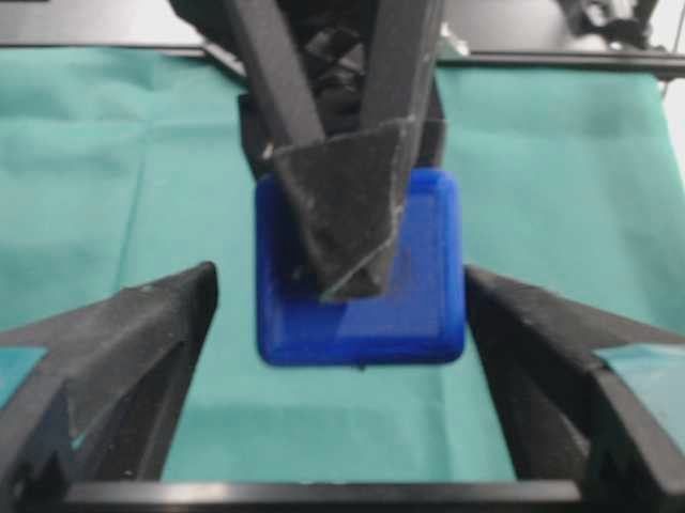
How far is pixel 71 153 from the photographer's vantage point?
0.575 meters

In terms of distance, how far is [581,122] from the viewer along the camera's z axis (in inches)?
24.29

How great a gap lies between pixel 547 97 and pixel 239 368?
1.258 ft

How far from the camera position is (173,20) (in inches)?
26.85

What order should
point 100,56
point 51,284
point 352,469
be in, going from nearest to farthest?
point 352,469 → point 51,284 → point 100,56

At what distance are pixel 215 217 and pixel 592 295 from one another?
297 millimetres

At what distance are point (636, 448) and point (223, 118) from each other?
1.806 feet

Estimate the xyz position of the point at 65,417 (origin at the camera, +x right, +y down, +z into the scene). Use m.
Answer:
(-0.035, 0.022, 0.090)

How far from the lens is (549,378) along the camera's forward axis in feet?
0.377

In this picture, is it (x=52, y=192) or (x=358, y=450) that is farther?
(x=52, y=192)

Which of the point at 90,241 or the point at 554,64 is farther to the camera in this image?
the point at 554,64

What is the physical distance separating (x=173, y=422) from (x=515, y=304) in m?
0.071

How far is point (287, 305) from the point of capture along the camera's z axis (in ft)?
0.403

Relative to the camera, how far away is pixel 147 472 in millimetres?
123

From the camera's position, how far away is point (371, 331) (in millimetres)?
121

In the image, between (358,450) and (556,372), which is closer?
(556,372)

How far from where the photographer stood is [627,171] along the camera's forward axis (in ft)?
1.923

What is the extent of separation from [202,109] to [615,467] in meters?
0.559

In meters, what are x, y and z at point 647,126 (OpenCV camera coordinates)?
(0.288, -0.115, 0.617)

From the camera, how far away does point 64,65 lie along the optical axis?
62.4 centimetres

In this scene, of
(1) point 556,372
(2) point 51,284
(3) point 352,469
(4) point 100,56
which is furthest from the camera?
(4) point 100,56

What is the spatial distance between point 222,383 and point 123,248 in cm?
13.9

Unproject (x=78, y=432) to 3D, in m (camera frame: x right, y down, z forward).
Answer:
(-0.034, 0.025, 0.093)
